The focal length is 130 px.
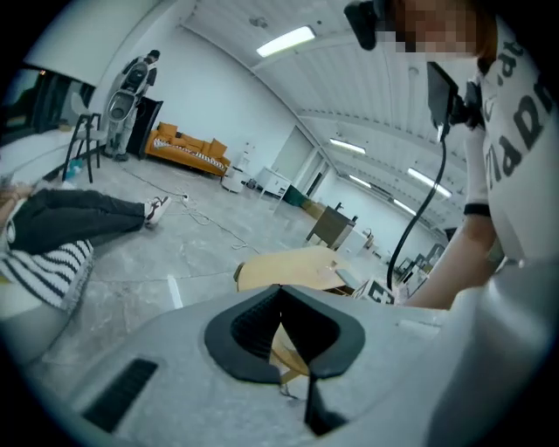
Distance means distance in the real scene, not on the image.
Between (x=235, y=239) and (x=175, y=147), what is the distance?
2.22 meters

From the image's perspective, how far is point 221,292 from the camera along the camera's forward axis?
737 millimetres

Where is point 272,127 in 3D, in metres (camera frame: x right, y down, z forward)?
(-0.200, -2.680, 3.361)

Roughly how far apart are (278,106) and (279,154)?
4.818 feet

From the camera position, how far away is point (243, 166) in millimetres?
3251

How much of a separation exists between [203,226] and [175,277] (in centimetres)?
64.4

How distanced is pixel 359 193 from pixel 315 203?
249.9cm

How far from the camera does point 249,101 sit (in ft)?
8.39

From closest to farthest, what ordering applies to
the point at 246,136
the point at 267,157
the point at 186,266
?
1. the point at 186,266
2. the point at 246,136
3. the point at 267,157

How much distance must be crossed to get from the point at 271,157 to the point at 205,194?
2.76 meters

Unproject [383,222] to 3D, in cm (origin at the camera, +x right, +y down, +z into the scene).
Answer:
(471.9, 12.9, 514.7)

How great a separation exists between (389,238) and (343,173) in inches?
150.69

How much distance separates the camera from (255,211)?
2357 mm

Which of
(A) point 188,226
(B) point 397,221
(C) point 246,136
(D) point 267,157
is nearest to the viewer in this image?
(A) point 188,226

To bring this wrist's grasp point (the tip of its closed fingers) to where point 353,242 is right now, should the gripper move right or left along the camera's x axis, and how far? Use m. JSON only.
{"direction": "right", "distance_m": 1.904}

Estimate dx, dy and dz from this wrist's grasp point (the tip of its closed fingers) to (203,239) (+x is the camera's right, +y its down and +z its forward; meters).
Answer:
(-0.677, 0.124, 0.939)

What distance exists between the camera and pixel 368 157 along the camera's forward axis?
3712 millimetres

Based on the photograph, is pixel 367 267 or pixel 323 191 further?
pixel 323 191

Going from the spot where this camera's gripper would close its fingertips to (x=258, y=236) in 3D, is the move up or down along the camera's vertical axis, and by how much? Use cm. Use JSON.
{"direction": "down", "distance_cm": 15.7}

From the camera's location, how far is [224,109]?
2.36 metres

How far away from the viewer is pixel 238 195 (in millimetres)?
2694

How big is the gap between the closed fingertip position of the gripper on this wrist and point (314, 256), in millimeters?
739

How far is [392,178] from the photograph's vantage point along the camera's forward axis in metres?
3.75

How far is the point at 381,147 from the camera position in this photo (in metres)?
2.75

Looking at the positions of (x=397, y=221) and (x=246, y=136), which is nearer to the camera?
(x=246, y=136)

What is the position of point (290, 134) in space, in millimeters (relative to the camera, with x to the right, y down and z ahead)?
(344, -2793, 3861)

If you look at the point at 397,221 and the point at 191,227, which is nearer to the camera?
the point at 191,227
